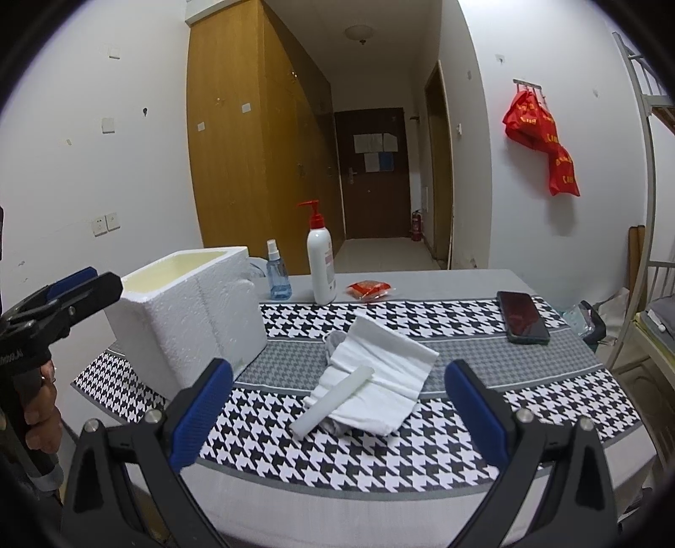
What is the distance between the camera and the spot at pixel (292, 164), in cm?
181.0 centimetres

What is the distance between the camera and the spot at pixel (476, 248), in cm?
147.8 centimetres

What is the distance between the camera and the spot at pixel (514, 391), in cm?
24.1 centimetres

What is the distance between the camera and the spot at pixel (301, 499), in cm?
16.8 centimetres

